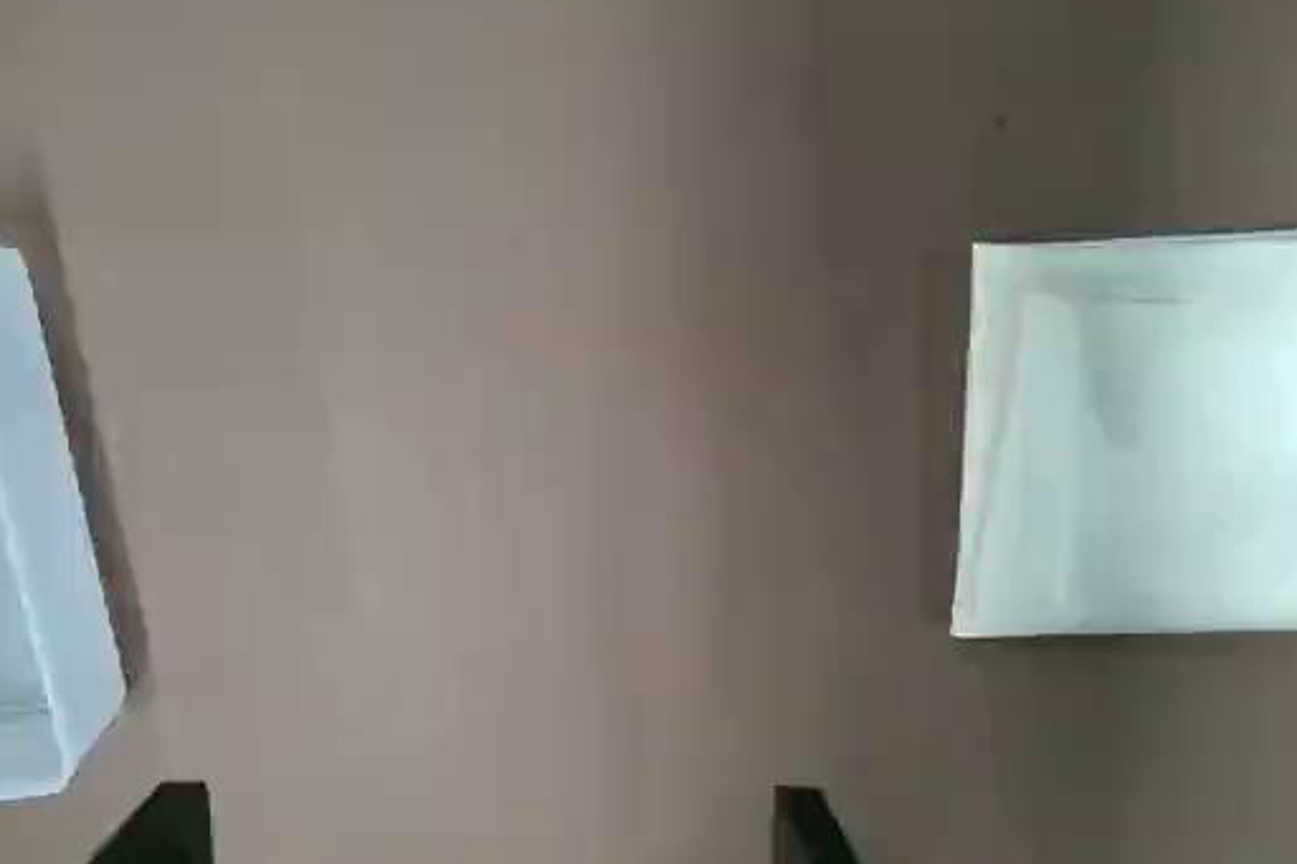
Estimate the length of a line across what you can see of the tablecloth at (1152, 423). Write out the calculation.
Real size: about 25.2 cm
Endpoints: (1152, 236), (1152, 632)
Size in the image = 632 - 236 = 396 px
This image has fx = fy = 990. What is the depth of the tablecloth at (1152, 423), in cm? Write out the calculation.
Depth = focal length * real size / size in the image = 990 * 25.2 / 396 = 63.0 cm
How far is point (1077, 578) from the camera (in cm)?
63.1
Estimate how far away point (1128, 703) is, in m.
0.650
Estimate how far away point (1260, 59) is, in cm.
57.2
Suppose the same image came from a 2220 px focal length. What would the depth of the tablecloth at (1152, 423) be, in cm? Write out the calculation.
Depth = focal length * real size / size in the image = 2220 * 25.2 / 396 = 141.3 cm
